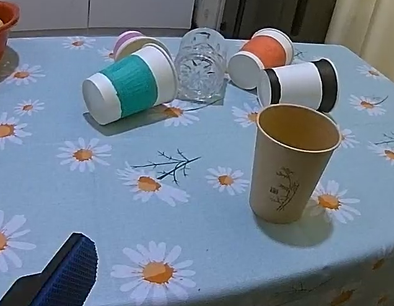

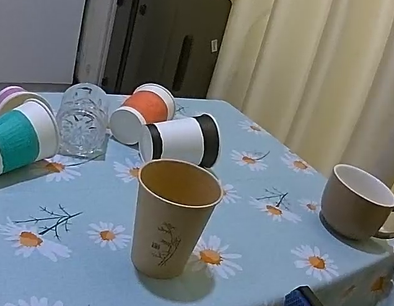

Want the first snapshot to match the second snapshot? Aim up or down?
Up.
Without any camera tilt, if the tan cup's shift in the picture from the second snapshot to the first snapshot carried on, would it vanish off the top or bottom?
Top.
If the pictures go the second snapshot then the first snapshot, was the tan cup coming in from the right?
No.
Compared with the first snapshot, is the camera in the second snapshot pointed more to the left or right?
Right.
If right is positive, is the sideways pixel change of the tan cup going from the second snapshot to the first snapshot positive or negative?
Positive.
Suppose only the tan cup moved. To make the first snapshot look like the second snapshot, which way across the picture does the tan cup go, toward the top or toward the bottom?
Toward the bottom.
